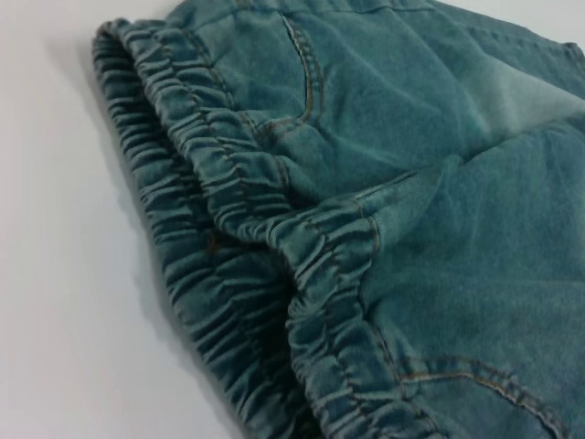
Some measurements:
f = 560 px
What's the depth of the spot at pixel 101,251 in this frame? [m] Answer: 0.196 meters
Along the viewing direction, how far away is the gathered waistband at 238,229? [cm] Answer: 21.4 centimeters
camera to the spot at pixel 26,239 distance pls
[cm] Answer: 18.7 centimeters
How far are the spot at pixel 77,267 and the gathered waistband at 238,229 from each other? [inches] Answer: 2.3 inches
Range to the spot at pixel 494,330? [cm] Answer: 25.9 centimeters
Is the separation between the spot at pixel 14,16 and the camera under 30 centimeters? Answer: yes
